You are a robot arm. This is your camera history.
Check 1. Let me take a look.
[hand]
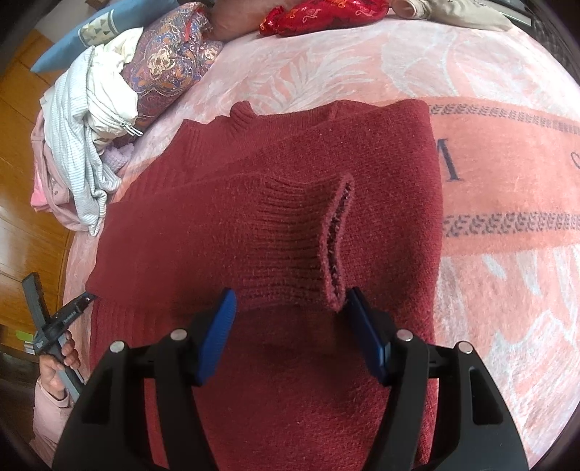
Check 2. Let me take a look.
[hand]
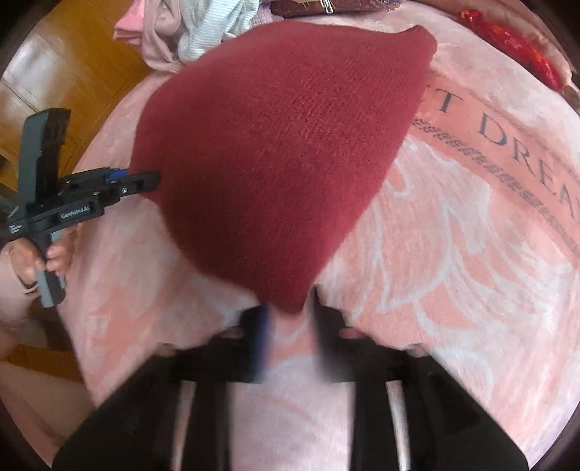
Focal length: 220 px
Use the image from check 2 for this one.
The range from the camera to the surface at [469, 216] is 11.8 centimeters.
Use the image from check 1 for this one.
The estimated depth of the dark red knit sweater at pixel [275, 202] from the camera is 14.5 centimeters.
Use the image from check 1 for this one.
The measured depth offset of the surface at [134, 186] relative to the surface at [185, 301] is 12.8 centimeters.
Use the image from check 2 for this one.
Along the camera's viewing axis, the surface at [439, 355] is 10.0 centimeters out.
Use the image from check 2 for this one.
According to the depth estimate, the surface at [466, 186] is 12.4 centimeters from the camera.
